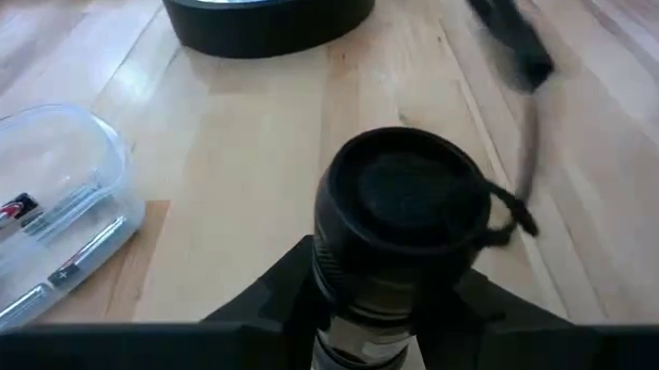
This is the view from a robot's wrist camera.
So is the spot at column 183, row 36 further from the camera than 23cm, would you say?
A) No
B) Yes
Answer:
B)
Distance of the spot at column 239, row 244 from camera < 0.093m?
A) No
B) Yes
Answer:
A)
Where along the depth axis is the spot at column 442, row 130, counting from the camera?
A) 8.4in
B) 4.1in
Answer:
A)
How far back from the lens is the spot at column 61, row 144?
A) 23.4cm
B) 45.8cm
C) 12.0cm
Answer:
A)
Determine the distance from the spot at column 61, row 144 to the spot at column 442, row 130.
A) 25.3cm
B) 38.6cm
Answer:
A)
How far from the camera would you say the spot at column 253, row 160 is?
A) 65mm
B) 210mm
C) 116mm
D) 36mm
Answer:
B)
